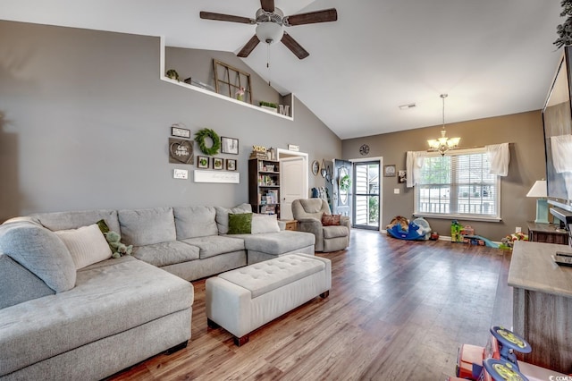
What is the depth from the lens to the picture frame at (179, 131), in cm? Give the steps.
Opposite edges: (170, 130), (190, 133)
Actual size across the view: about 32.2 cm
Size in pixels = sqrt((190 - 170)^2 + (133 - 130)^2) = 20 px
Focal length: about 250 px
Depth = focal length * actual size / size in pixels = 250 * 32.2 / 20 = 402.5 cm
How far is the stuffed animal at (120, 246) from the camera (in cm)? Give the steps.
Opposite edges: (110, 230), (120, 257)
Actual size across the view: about 30.7 cm
Size in pixels = sqrt((120 - 110)^2 + (257 - 230)^2) = 29 px
Depth = focal length * actual size / size in pixels = 250 * 30.7 / 29 = 264.7 cm
